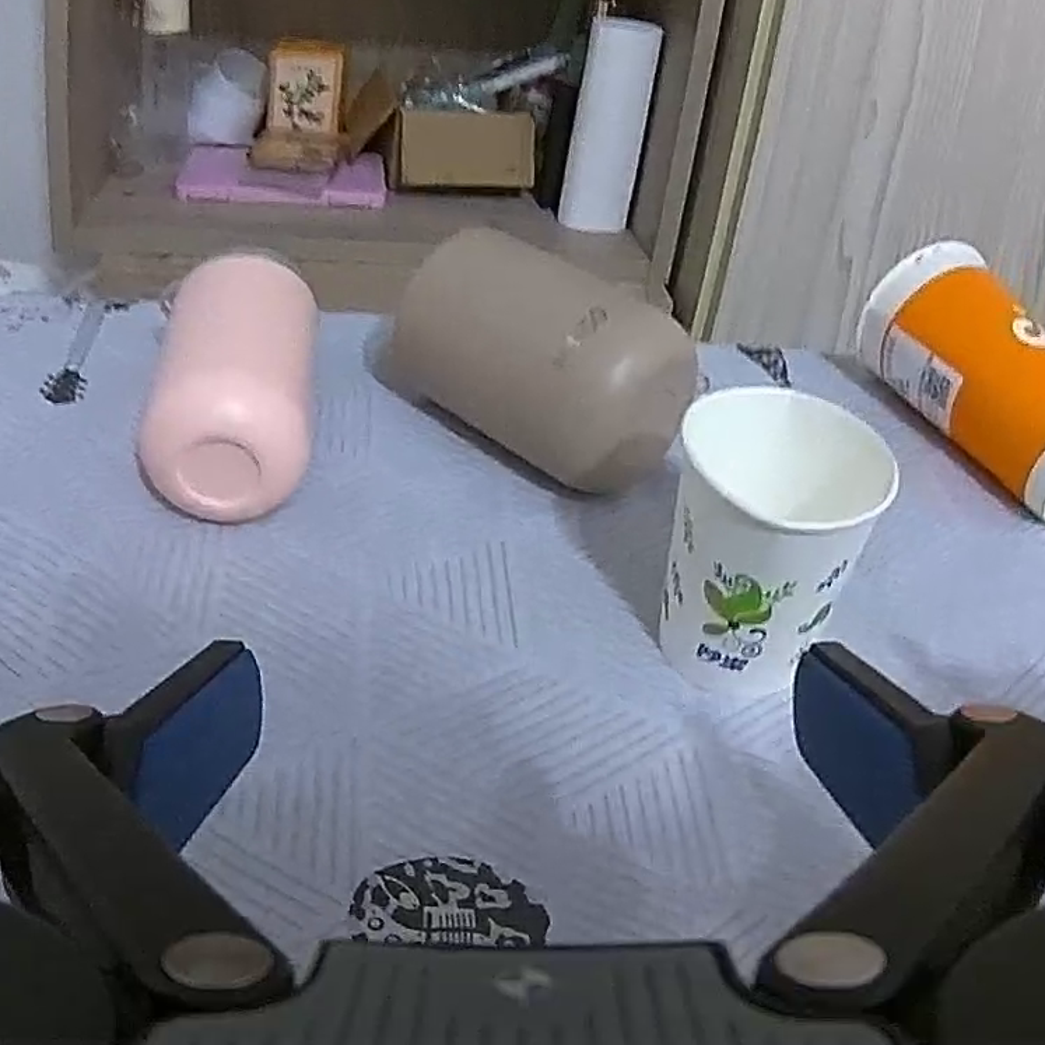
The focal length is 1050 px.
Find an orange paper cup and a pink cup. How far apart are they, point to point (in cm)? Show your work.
Orange paper cup: pixel (942, 336), depth ≈ 47.0 cm
Pink cup: pixel (227, 406), depth ≈ 33.7 cm
Difference across the image ≈ 30.1 cm
Depth difference = 47.0 - 33.7 = 13.3 cm
Straight-line distance = √(difference across the image² + depth difference²) = √(30.1² + 13.3²) = 32.9 cm
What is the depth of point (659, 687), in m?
0.33
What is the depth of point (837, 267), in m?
0.79
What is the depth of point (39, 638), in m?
0.30
